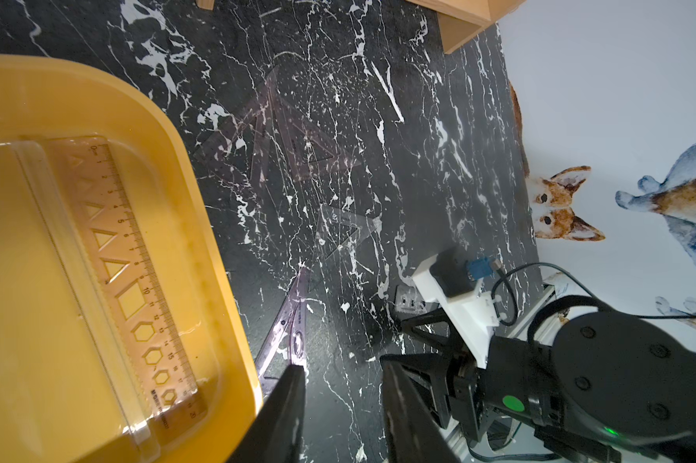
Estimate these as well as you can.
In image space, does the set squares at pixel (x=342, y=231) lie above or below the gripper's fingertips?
The set squares at pixel (x=342, y=231) appears above the gripper's fingertips in the photo.
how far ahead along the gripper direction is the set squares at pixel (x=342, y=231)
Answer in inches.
Looks like 7.8 in.
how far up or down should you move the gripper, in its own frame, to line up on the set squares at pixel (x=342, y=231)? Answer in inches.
Move the gripper 1.8 in down.
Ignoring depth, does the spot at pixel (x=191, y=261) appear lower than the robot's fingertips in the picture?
No.
